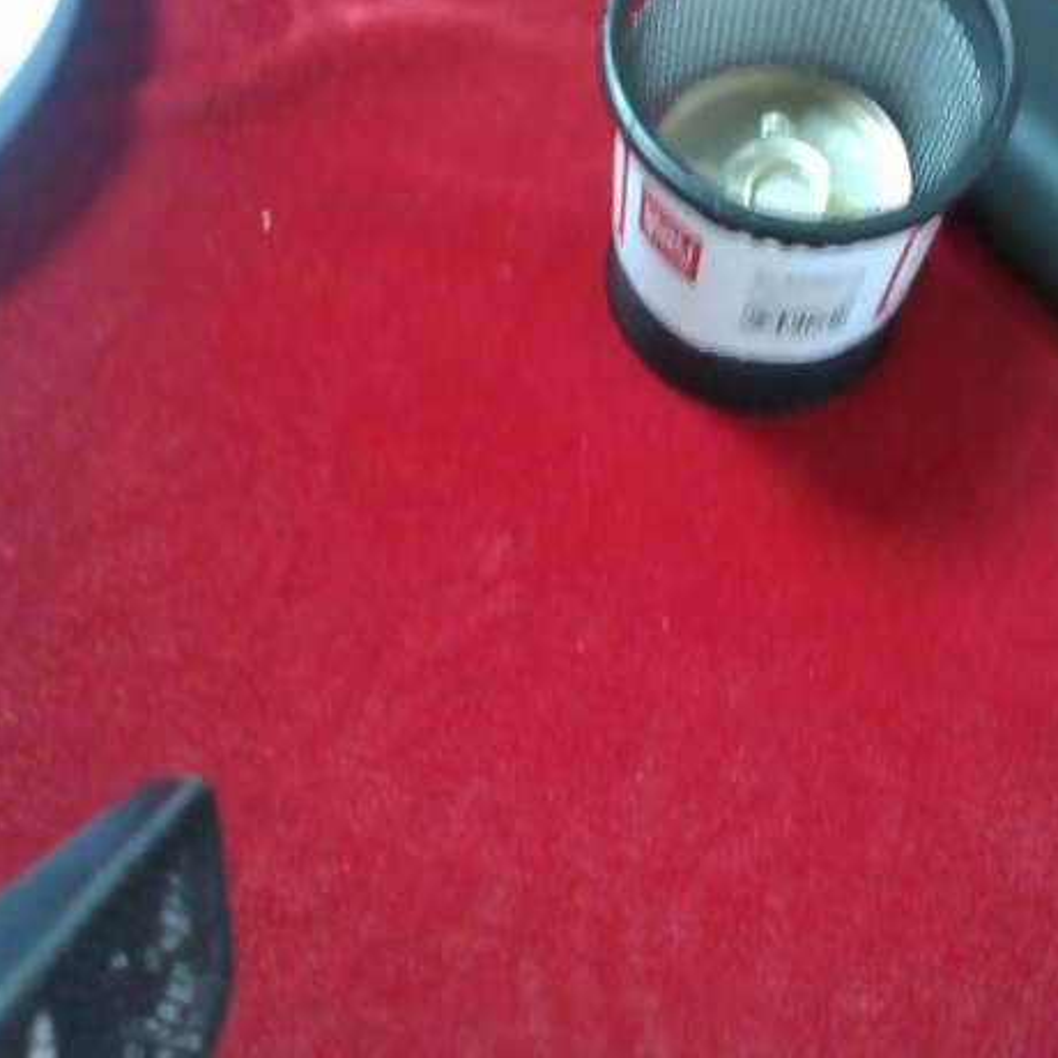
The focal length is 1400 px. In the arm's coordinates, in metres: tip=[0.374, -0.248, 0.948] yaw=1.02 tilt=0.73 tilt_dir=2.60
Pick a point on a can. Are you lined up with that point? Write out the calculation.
Can: at (799, 136)
Going straight down, the gripper lands at: (637, 947)
Error right in the picture ≈ 0.040 m
Error up in the picture ≈ 0.190 m
Picture right, in the arm's axes = (cos(yaw), sin(yaw)) = (cos(1.02), sin(1.02)) = (0.523, 0.852)
Picture up, in the arm's axes = (-sin(yaw), cos(yaw)) = (-0.852, 0.523)
Move = error right * picture right + error up * picture up = 0.040 * (0.523, 0.852) + 0.190 * (-0.852, 0.523) = (-0.141, 0.133) m
New position = tip + move = (0.374, -0.248) + (-0.141, 0.133) = (0.233, -0.115) m
Distance to move = sqrt((-0.141)^2 + 0.133^2) = 0.194 m
Lined up (within 0.02 m)? 0.194 >= 0.02, so no
